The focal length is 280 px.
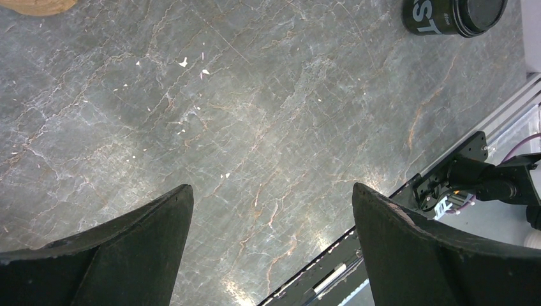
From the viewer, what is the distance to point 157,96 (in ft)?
0.988

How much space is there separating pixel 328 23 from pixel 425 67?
20.0cm

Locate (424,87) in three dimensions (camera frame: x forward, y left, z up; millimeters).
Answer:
(463, -252, 113)

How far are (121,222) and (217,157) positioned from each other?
0.255 meters

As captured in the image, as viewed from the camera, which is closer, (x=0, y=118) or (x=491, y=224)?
(x=0, y=118)

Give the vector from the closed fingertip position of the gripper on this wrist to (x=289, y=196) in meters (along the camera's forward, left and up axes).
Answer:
(0.254, -0.024, -0.044)

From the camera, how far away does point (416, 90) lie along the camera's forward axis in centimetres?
45.7

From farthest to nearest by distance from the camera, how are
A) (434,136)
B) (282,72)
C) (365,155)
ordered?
(434,136)
(365,155)
(282,72)

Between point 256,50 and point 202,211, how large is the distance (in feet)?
0.696

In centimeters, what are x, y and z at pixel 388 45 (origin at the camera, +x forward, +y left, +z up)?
(41.2, -17.1, 16.3)

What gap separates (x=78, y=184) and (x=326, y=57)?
333 mm

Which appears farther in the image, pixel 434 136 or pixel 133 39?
pixel 434 136

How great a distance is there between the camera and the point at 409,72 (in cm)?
44.1

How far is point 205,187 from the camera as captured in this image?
13.68 inches

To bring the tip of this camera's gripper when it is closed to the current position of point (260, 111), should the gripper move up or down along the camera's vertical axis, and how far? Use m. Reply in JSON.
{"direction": "up", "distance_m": 0.073}

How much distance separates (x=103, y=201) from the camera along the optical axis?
0.995 feet

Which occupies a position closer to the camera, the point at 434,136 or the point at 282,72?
the point at 282,72

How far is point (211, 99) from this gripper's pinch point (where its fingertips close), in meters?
0.208

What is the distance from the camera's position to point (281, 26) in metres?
0.339

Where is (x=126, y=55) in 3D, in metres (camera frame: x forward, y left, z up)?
(0.280, 0.152, 0.101)

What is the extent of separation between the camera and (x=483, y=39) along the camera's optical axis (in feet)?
1.627

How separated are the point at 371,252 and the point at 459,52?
0.506 meters

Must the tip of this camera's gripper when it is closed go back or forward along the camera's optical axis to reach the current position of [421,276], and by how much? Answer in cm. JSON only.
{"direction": "back", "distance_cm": 7.1}

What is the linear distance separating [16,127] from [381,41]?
449mm

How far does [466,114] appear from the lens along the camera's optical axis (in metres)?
0.524

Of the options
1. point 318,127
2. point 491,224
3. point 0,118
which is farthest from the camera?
point 491,224

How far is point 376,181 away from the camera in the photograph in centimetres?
46.6
